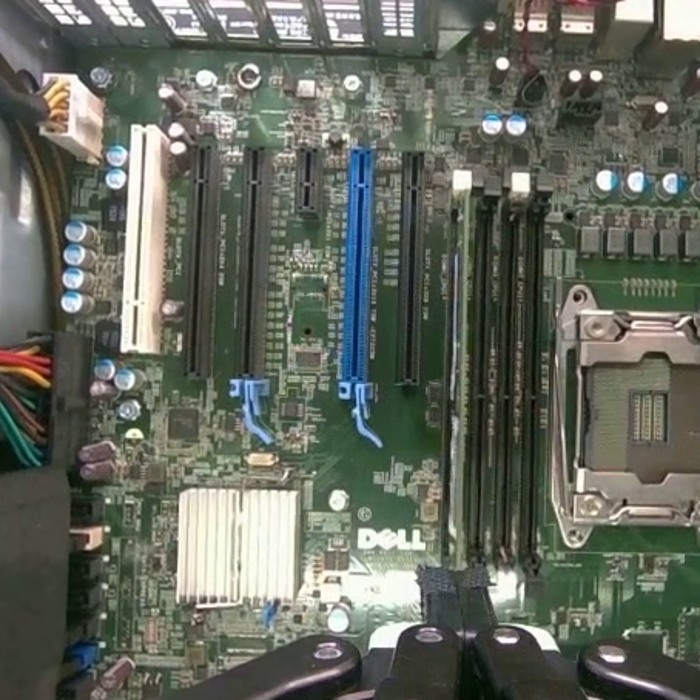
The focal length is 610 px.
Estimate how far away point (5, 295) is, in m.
0.217
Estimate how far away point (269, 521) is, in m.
0.232
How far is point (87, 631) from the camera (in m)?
0.232
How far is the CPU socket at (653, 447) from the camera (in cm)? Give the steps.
Physical size ≈ 8.5 cm
Edge pixels: (653, 524), (655, 311)
Size in the image = sqrt((655 - 653)^2 + (524 - 311)^2) = 213 px
Distance from the camera = focal length * physical size / size in the image = 610 * 8.5 / 213 = 24.3 cm
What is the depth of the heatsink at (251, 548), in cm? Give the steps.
Physical size ≈ 4.5 cm
Edge pixels: (180, 547), (299, 549)
Size in the image = sqrt((299 - 180)^2 + (549 - 547)^2) = 119 px
Distance from the camera = focal length * physical size / size in the image = 610 * 4.5 / 119 = 23.1 cm
